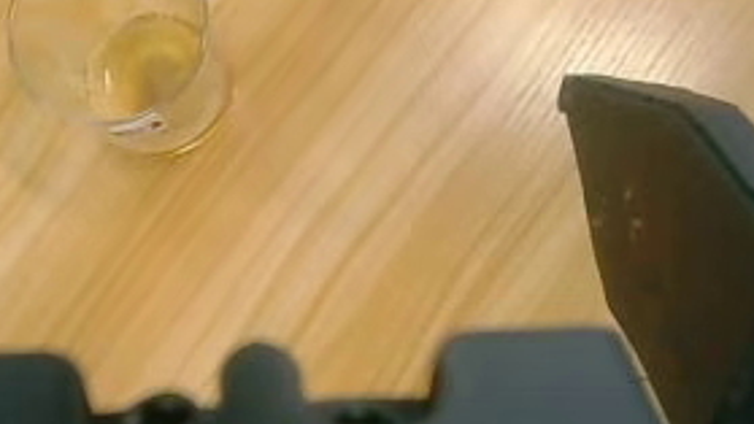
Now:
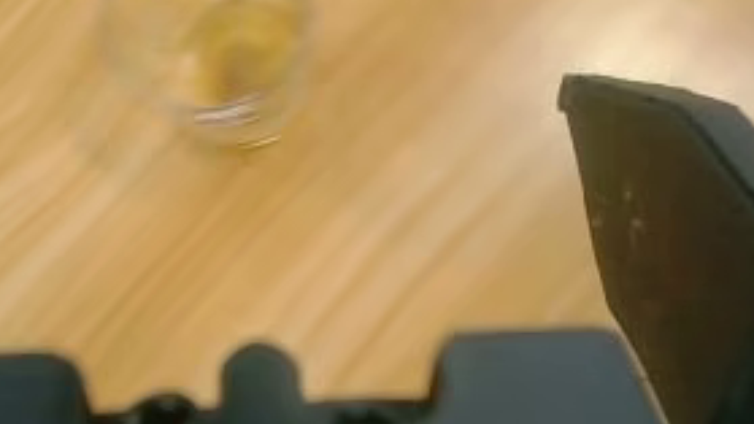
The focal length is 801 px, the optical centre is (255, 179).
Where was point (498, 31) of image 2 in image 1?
[396, 23]
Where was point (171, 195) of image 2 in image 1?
[104, 207]
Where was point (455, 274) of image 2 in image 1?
[377, 254]
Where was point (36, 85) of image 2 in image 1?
out of view
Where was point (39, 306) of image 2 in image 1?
out of view
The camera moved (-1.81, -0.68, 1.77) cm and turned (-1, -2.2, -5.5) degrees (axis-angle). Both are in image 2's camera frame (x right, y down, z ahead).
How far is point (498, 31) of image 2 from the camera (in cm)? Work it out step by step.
Same point in image 1: (396, 23)
Lens distortion: small
Corrected for the turn = (396, 23) rotated by (1, 2.2, 5.5) degrees = (444, 23)
Shift in x = 444 - 498 = -54 px
Pixels from centre = 444 - 255 = 189 px
Depth = (focal length × move right - pixels from centre × move ahead) / shift = (801 × (-1.81) - 189 × 1.77) / (-54) = (-1449.81 - 334.53) / (-54) = -1784.34 / (-54) = 33.0 cm
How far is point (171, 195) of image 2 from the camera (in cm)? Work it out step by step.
Same point in image 1: (104, 207)
Lens distortion: small
Corrected for the turn = (104, 207) rotated by (1, 2.2, 5.5) degrees = (134, 180)
Shift in x = 134 - 171 = -37 px
Pixels from centre = 134 - 255 = -121 px
Depth = (focal length × move right - pixels from centre × move ahead) / shift = (801 × (-1.81) - (-121) × 1.77) / (-37) = (-1449.81 - (-214.17)) / (-37) = -1235.64 / (-37) = 33.4 cm
